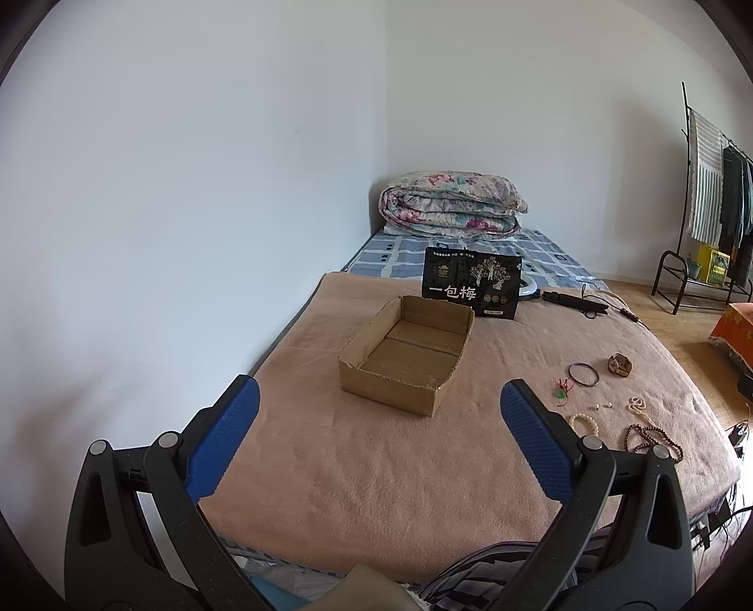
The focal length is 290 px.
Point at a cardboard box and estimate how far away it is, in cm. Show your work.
Location: (401, 361)
Endpoints: (358, 333), (456, 365)
Apparent size = √((456 - 358)² + (365 - 333)²) = 103 px
Actual size ≈ 18.6 cm
Distance from the camera = focal length × actual size / apparent size = 290 × 18.6 / 103 = 52.4 cm
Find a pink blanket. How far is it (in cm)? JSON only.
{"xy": [335, 480], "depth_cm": 30.5}
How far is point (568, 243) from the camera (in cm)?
170.8
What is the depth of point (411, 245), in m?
1.26
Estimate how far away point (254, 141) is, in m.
0.44
